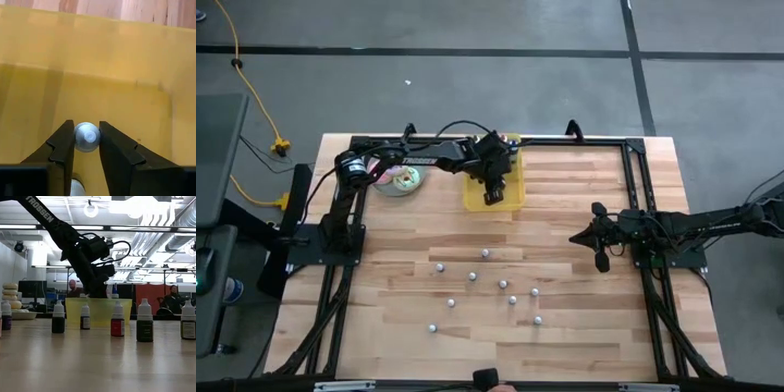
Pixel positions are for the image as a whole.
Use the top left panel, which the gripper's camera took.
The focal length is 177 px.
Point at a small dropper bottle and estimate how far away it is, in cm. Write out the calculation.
Pixel: (87, 135)
Opposite edges: (87, 122), (87, 152)
Size in the image = 152 - 122 = 30 px
True size ≈ 1.6 cm
Distance from the camera = focal length × true size / size in the image = 177 × 1.6 / 30 = 9.4 cm
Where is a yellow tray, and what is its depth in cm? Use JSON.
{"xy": [181, 103], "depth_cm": 15.4}
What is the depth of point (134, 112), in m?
0.151
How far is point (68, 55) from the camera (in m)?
0.142
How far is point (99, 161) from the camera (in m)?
0.142
